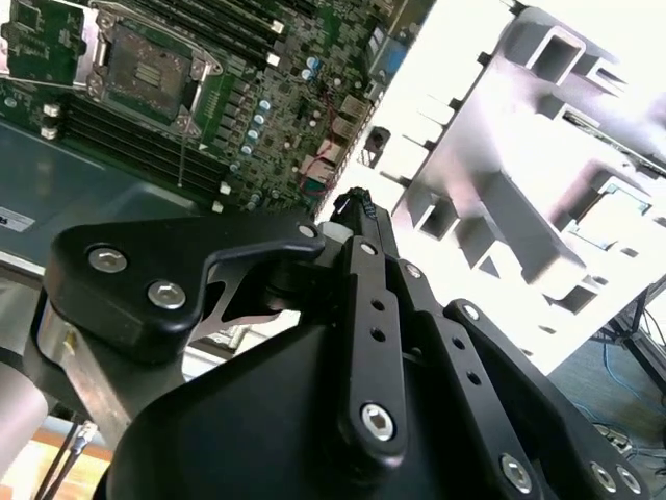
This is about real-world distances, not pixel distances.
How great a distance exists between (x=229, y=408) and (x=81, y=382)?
0.03m

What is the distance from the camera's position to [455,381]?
0.08 m

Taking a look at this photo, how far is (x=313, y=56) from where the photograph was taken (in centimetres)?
31.1

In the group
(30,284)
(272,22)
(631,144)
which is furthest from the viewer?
(631,144)

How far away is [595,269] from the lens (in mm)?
419

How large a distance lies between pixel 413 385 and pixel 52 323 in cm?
7.3

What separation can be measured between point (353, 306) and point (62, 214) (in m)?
0.29

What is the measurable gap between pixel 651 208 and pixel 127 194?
0.47 metres

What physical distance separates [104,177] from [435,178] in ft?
0.95

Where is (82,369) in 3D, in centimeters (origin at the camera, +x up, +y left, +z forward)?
(-2.2, 4.5, 7.4)

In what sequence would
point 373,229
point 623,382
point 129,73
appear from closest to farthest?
point 373,229
point 129,73
point 623,382

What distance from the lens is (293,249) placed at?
10.8cm

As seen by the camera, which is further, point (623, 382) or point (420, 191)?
point (623, 382)

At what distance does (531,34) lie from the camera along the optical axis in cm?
29.4

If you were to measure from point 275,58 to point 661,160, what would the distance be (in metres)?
0.33

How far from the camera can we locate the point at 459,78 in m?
0.33

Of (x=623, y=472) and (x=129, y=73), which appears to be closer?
(x=623, y=472)

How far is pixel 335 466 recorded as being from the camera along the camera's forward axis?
62 millimetres

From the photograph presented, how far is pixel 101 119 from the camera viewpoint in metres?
0.34

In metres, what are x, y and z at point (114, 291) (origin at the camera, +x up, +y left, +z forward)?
(-0.008, 0.038, 0.071)

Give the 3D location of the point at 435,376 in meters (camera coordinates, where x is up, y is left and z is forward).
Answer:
(-0.028, -0.023, 0.090)

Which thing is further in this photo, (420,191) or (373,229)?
(420,191)

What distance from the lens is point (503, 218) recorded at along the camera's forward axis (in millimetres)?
335
